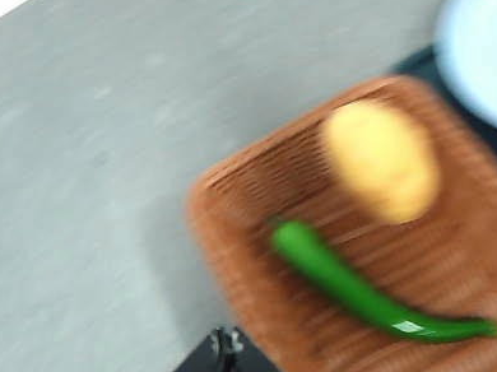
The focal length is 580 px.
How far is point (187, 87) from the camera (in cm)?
57.7
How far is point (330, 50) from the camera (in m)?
0.540
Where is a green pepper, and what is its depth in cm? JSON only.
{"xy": [295, 241], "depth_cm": 41.7}
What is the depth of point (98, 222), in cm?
54.0
